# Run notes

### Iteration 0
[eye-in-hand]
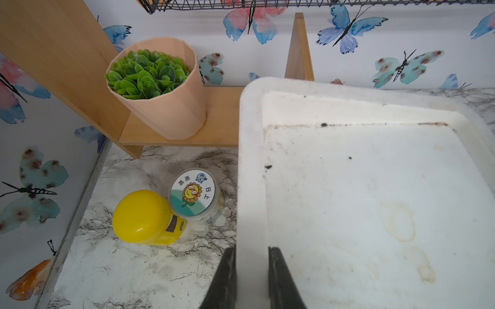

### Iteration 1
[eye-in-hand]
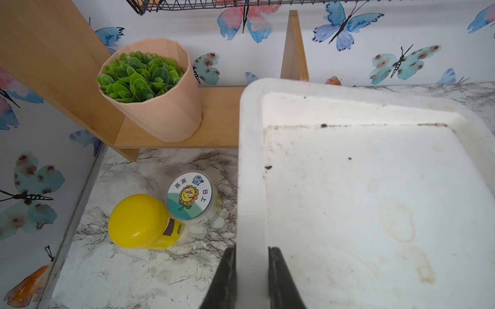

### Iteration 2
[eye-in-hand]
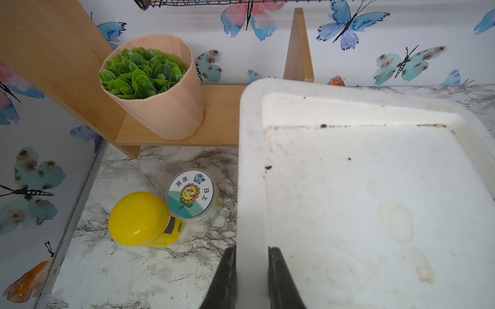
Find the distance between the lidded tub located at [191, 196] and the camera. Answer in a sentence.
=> Along the camera's viewing axis, the lidded tub located at [191, 196] is 28.1 cm out.
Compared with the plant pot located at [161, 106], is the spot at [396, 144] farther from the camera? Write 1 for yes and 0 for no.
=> 0
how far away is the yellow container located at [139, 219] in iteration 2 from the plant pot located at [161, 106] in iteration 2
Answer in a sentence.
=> The distance from the plant pot located at [161, 106] in iteration 2 to the yellow container located at [139, 219] in iteration 2 is 15.1 cm.
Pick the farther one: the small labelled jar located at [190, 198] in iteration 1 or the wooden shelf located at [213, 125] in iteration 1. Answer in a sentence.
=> For the small labelled jar located at [190, 198] in iteration 1 versus the wooden shelf located at [213, 125] in iteration 1, the deeper object is the wooden shelf.
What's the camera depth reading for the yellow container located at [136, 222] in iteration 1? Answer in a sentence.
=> The depth at the yellow container located at [136, 222] in iteration 1 is 24.2 cm.
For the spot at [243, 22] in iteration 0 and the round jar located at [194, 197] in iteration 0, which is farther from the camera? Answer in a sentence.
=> Of the spot at [243, 22] in iteration 0 and the round jar located at [194, 197] in iteration 0, the one sitting further away is the spot at [243, 22] in iteration 0.
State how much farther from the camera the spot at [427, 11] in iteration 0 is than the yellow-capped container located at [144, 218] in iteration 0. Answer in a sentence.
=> The difference in camera distance, the spot at [427, 11] in iteration 0 minus the yellow-capped container located at [144, 218] in iteration 0, is 10.6 cm.
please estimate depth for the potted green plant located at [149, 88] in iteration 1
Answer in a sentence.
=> The estimated depth of the potted green plant located at [149, 88] in iteration 1 from the camera is 24.0 cm.
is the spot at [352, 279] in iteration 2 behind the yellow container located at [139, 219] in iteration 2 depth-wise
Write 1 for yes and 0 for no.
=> 0
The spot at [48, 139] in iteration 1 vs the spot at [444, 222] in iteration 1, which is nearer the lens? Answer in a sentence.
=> Looking at the spot at [48, 139] in iteration 1 and the spot at [444, 222] in iteration 1, what sits nearer the lens is the spot at [444, 222] in iteration 1.
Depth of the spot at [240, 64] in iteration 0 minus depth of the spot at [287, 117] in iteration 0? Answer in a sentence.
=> The camera's distance to the spot at [240, 64] in iteration 0 is greater than its distance to the spot at [287, 117] in iteration 0 by 30.7 cm.
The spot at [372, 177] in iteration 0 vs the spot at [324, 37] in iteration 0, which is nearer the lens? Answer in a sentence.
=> Measured from the camera, the closer of the spot at [372, 177] in iteration 0 and the spot at [324, 37] in iteration 0 is the spot at [372, 177] in iteration 0.
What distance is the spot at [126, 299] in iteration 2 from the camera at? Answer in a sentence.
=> As far as I can tell, the spot at [126, 299] in iteration 2 is 29.6 cm from the camera.
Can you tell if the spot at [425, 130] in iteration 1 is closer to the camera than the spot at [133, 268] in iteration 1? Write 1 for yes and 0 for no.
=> 1
